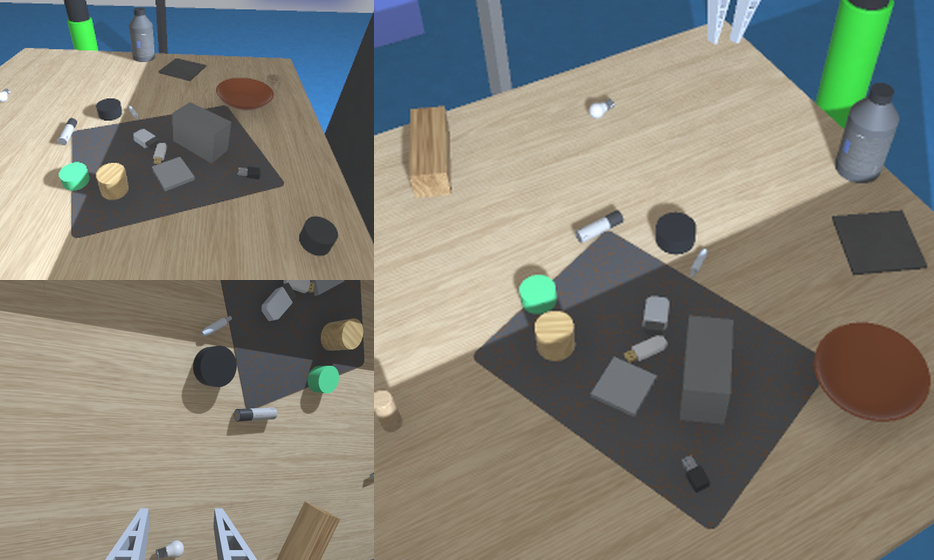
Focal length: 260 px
Q: In this picture, how far from the camera is the battery located at column 255, row 414? Roughly is fine.
A: 38 cm.
Q: Compared with the cylinder located at column 323, row 379, is the cap located at column 214, row 366 farther from the camera?
A: No.
Q: How much distance separates the camera from point column 367, row 452? Roughly is fine.
A: 52 cm.
Q: Given 24 cm, is the bulb located at column 170, row 550 nearer the camera than that?
A: No.
Q: Pick the farther one: point column 290, row 480 or point column 203, row 281.
A: Point column 290, row 480.
